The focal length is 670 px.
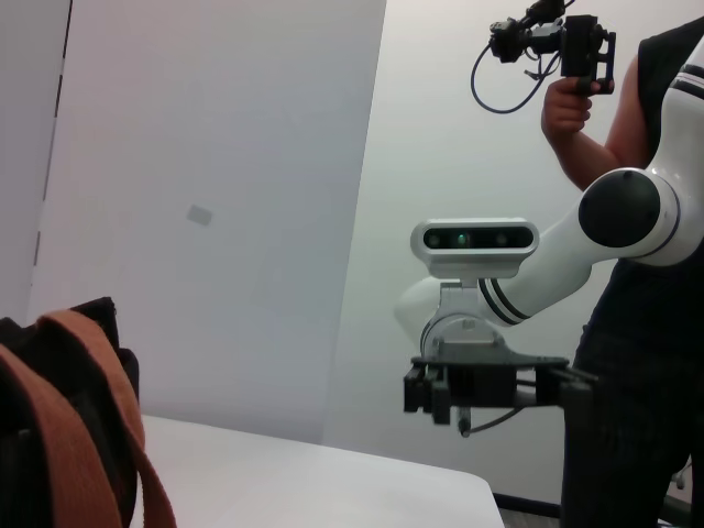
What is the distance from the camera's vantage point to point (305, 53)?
87.8 centimetres

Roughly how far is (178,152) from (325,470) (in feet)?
1.430

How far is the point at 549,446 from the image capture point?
2292 mm

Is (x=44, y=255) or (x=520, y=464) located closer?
(x=44, y=255)

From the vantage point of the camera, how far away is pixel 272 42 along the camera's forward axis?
876 millimetres

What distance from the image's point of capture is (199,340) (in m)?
0.860

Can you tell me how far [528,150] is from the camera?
6.632 feet

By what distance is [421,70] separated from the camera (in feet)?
6.556

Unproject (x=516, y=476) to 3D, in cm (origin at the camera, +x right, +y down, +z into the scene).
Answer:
(58.0, 71.1, 228.5)

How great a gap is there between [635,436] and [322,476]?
0.533 metres

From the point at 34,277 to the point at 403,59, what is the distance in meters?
1.420

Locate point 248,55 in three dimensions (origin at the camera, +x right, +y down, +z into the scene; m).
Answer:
(-0.125, -0.275, 0.873)

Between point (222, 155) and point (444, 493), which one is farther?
point (222, 155)

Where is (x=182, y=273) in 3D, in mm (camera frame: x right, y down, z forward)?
(-209, 8, 860)

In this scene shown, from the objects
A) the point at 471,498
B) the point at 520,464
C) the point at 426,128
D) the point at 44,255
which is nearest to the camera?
the point at 471,498

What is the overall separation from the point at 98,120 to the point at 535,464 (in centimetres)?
192.5

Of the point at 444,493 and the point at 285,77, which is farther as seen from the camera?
the point at 285,77

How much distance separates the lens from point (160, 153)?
862 millimetres

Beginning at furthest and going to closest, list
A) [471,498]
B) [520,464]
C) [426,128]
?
1. [520,464]
2. [426,128]
3. [471,498]

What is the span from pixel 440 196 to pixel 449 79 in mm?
348

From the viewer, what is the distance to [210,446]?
2.527 feet

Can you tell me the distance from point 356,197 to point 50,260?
0.396m

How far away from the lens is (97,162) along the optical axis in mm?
856
